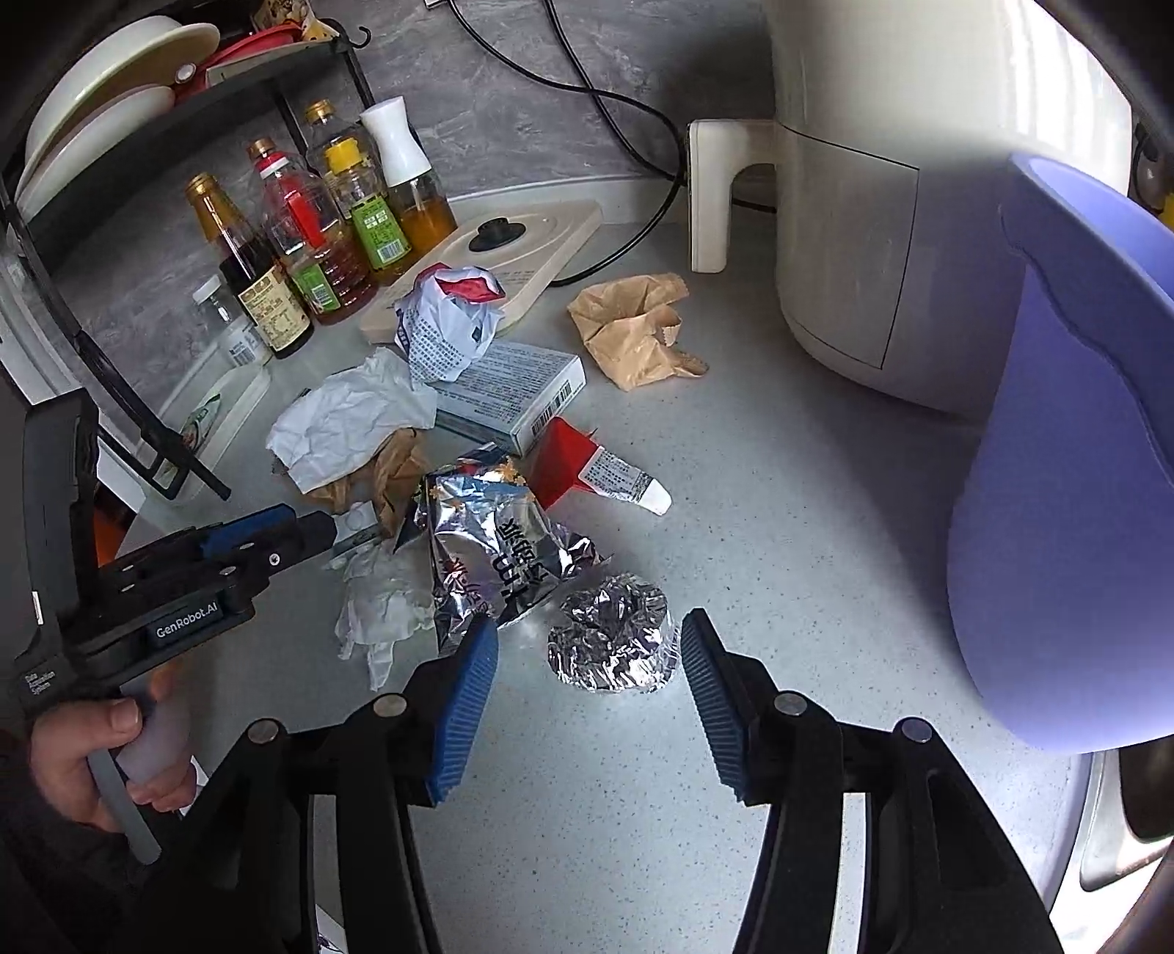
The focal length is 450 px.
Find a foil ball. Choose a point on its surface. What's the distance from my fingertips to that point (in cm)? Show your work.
Where the fingertips would meet: at (590, 627), depth ≈ 12.9 cm
Foil ball: at (613, 643), depth ≈ 13.7 cm
Forward = object depth - fingertip depth = 13.7 - 12.9 = 0.8 cm
Right of the fingertips ≈ 0.7 cm
Down from the fingertips ≈ 0.8 cm
Distance = √(forward² + right² + down²) = √(0.8² + 0.7² + 0.8²) = 1.3 cm
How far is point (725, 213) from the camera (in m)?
0.232
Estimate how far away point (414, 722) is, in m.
0.069
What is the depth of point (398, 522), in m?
0.194
